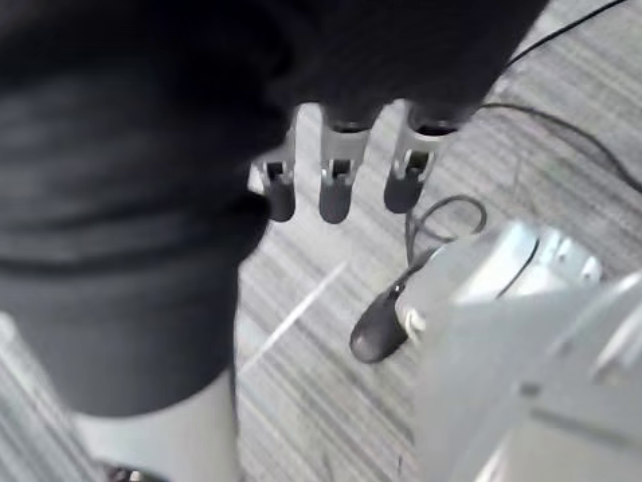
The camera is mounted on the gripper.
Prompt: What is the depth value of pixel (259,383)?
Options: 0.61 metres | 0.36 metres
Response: 0.61 metres

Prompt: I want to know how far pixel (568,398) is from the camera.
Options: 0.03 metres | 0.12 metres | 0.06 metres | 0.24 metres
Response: 0.12 metres

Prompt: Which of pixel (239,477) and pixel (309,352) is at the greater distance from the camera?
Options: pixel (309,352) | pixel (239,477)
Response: pixel (309,352)

